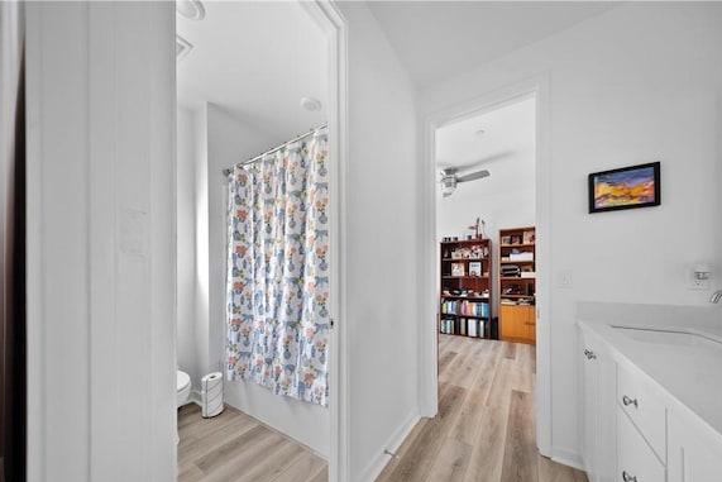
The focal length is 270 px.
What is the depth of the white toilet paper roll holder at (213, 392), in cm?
201.0
